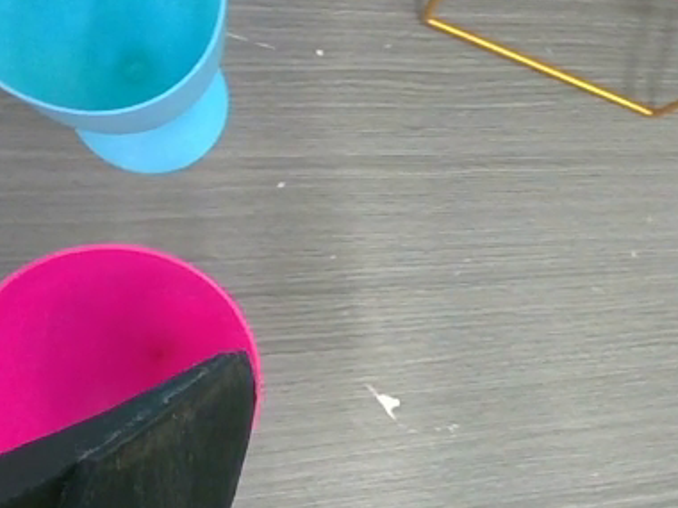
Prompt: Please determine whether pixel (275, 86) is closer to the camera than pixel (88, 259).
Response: No

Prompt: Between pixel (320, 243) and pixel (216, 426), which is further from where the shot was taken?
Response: Pixel (320, 243)

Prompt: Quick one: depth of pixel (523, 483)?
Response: Approximately 420 mm

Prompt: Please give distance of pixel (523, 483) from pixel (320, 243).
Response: Approximately 175 mm

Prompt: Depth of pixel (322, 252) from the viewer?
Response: Approximately 413 mm

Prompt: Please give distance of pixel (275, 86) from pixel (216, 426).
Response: Approximately 303 mm

